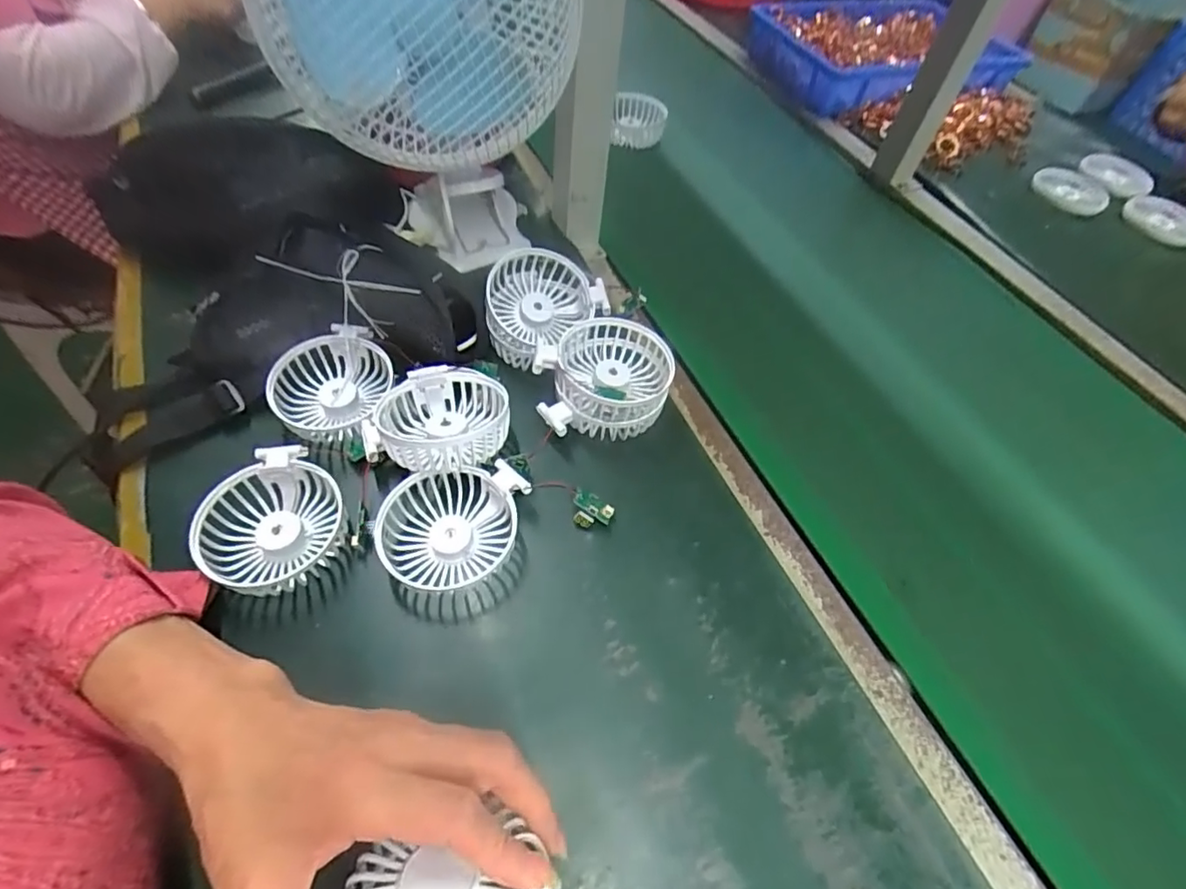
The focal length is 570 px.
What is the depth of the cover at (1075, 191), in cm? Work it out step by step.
Endpoints: (1033, 174), (1106, 208)
Real size: about 10.2 cm
Size in pixels = sqrt((1106 - 1033)^2 + (208 - 174)^2) = 81 px
Depth = focal length * real size / size in pixels = 570 * 10.2 / 81 = 71.8 cm
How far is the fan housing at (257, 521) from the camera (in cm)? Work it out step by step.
Endpoints: (211, 580), (329, 472)
Real size: about 10.8 cm
Size in pixels = sqrt((329 - 211)^2 + (580 - 472)^2) = 160 px
Depth = focal length * real size / size in pixels = 570 * 10.8 / 160 = 38.5 cm
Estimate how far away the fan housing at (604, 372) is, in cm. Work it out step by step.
Endpoints: (534, 367), (675, 367)
Real size: about 11.1 cm
Size in pixels = 675 - 534 = 141 px
Depth = focal length * real size / size in pixels = 570 * 11.1 / 141 = 44.9 cm
